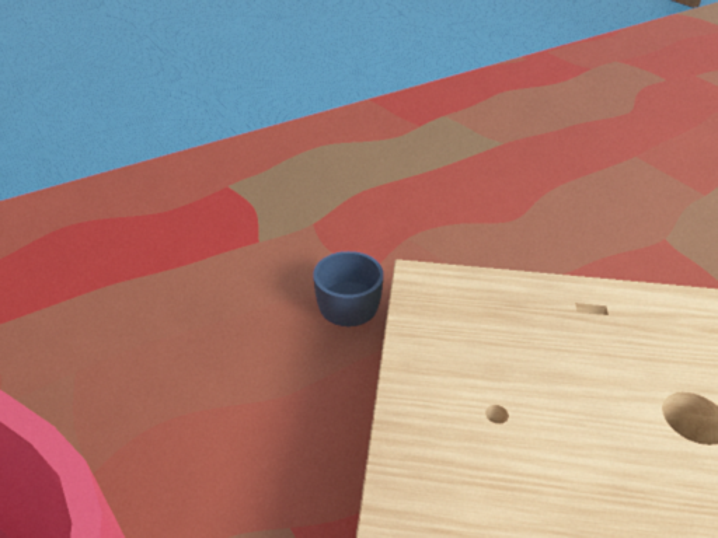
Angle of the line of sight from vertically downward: 49 degrees
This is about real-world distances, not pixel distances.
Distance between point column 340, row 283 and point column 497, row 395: 10.8 cm
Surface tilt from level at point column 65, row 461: 0 degrees
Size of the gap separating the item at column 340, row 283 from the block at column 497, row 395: 0.5 cm
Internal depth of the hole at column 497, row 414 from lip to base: 0.8 cm
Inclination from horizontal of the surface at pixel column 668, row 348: 0 degrees
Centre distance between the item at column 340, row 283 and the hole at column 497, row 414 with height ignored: 9.8 cm
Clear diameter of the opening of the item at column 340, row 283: 2.8 cm
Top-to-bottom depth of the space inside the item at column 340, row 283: 1.7 cm
